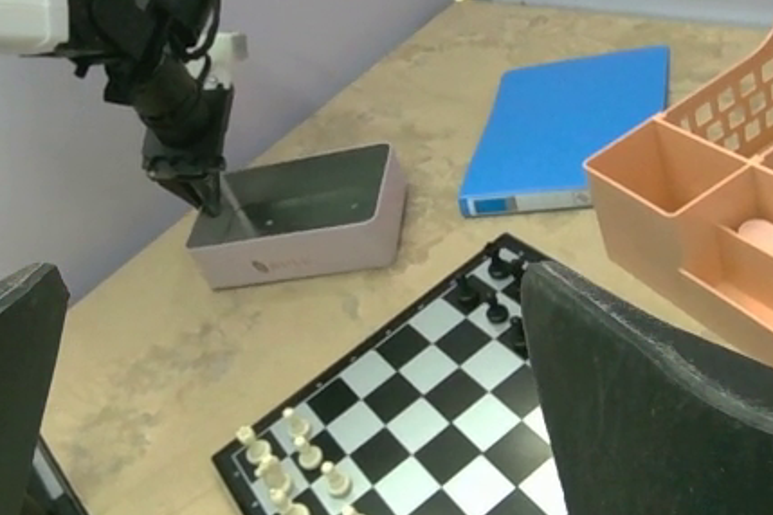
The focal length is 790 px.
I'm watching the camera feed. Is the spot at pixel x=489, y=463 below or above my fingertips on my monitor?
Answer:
In the frame, the spot at pixel x=489, y=463 is below the fingertips.
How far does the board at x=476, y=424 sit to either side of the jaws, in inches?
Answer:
Close to 4.4 in right.
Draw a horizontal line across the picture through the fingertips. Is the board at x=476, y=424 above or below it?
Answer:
In the picture, the board at x=476, y=424 is below the fingertips.
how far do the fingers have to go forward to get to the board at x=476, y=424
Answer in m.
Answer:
Roughly 0.114 m ahead of the tips.
